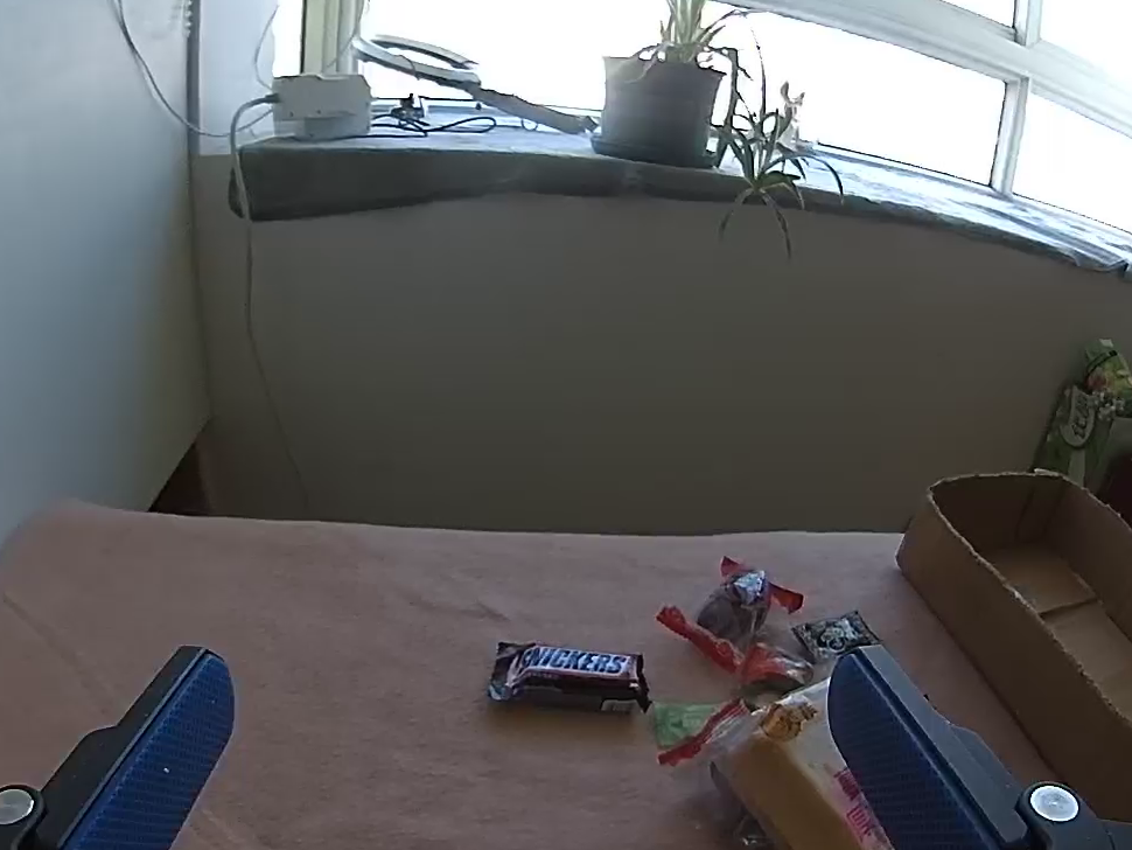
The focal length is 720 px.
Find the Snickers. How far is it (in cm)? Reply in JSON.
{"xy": [570, 676], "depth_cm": 33.2}
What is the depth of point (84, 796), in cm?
6.6
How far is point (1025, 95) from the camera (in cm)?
133.8
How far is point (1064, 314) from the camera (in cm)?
81.2
